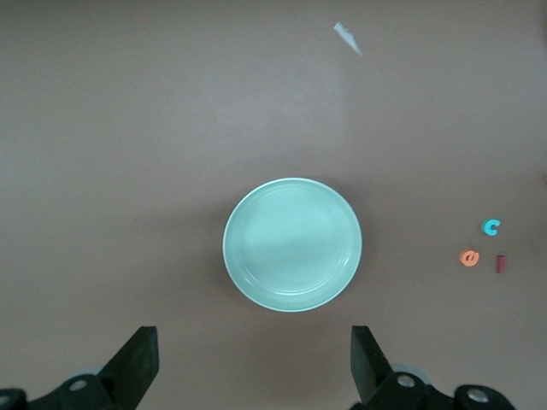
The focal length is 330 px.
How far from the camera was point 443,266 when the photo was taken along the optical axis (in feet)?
1.676

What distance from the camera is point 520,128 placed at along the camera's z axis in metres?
0.477

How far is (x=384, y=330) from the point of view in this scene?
527 mm

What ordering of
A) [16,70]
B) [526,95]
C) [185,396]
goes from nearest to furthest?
[16,70]
[526,95]
[185,396]

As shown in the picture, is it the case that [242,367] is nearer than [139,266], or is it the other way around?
[139,266]

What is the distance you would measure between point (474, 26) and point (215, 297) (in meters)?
0.536

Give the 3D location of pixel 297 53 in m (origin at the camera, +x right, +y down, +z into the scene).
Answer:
(0.030, -0.212, 0.449)

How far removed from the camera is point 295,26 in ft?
1.455

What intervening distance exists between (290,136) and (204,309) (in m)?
0.292

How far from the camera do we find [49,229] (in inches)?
18.87

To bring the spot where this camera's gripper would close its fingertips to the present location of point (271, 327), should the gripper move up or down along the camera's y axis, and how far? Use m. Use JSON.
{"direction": "down", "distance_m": 0.124}

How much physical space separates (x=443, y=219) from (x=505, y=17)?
28.8cm

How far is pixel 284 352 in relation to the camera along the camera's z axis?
20.77 inches

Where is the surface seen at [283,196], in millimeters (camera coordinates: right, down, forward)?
(10, -17, 481)

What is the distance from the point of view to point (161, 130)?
461 mm

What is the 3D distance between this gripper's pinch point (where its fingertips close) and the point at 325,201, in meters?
0.335

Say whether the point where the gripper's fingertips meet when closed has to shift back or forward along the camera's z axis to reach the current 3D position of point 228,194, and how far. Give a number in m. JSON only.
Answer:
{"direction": "forward", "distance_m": 0.316}

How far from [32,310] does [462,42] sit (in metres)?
0.740

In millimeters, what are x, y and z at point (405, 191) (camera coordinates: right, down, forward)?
(191, -25, 488)

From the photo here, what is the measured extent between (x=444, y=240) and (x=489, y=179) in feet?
0.364

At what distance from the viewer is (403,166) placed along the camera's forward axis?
48.2cm

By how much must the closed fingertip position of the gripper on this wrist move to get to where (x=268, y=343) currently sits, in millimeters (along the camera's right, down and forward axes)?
(-1, 152, 360)

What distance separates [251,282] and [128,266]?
18.6 centimetres

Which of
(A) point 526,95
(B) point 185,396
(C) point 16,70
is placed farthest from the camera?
(B) point 185,396

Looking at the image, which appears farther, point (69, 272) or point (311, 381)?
point (311, 381)

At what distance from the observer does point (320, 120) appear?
1.531 ft
